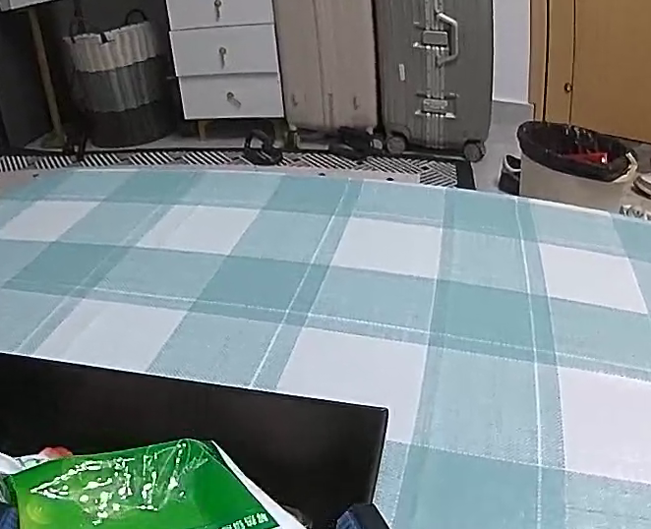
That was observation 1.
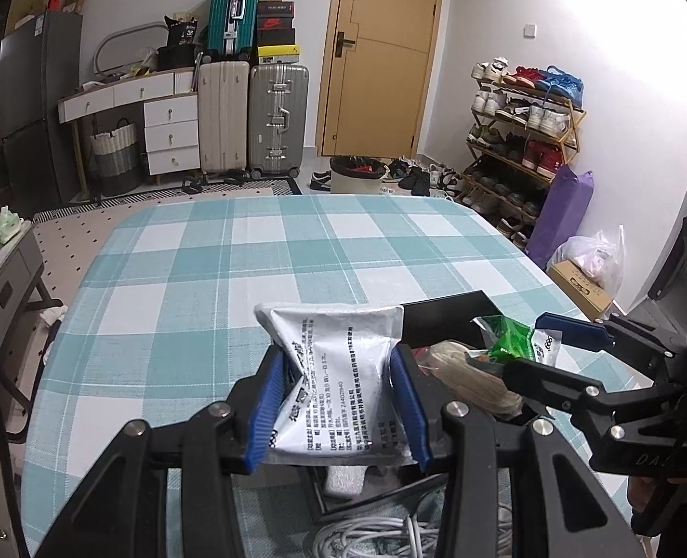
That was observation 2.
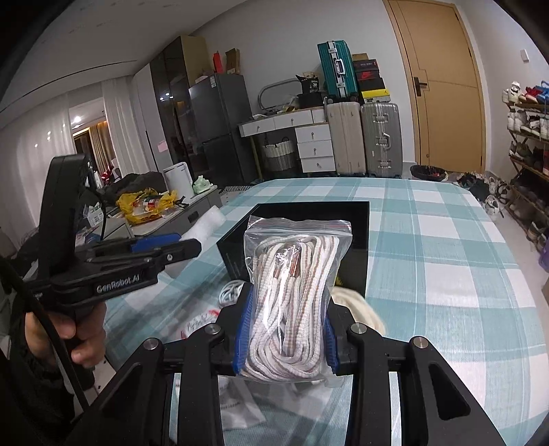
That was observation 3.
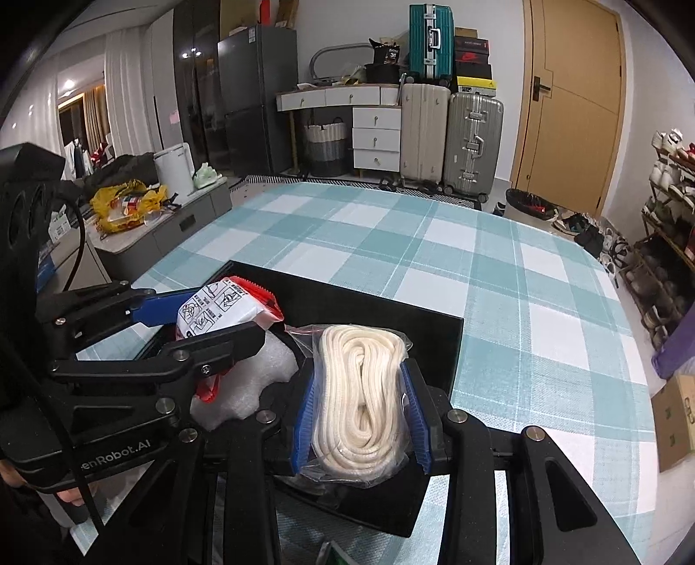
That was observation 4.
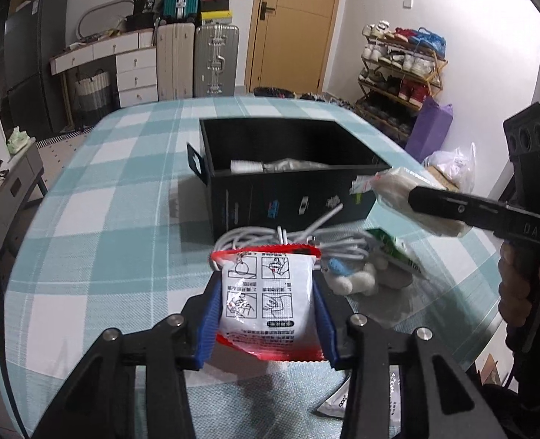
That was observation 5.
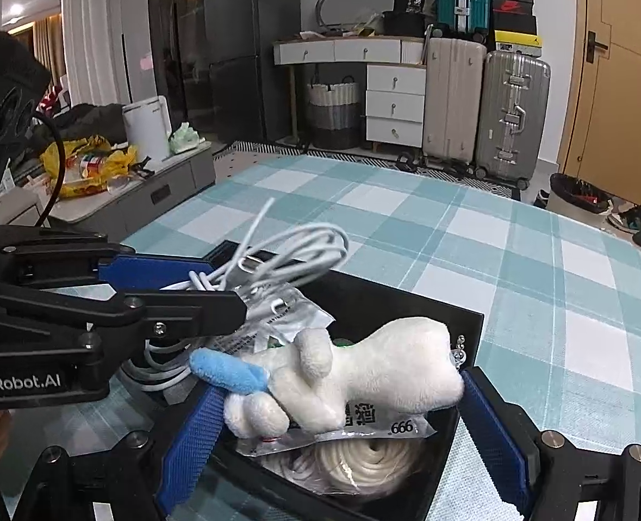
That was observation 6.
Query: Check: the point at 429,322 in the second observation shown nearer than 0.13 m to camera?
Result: No.
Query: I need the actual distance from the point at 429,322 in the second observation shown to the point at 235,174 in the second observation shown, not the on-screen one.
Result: About 1.8 m.
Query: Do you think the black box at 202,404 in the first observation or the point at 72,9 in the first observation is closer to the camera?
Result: The black box at 202,404 in the first observation.
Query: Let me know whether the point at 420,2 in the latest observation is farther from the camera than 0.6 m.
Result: Yes.
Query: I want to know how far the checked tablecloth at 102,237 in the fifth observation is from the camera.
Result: About 0.2 m.
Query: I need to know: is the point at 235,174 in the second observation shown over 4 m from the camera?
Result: No.
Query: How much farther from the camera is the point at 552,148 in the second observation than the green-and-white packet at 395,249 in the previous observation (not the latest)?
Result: 0.9 m.
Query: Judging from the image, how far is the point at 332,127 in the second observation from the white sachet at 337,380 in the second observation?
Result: About 2.4 m.
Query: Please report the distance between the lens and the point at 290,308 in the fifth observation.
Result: About 0.1 m.
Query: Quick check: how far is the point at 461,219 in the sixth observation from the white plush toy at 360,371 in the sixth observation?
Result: About 0.3 m.
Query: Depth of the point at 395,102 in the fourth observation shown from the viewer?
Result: About 1.4 m.
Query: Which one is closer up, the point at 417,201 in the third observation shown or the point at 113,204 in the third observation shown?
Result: The point at 417,201 in the third observation shown.
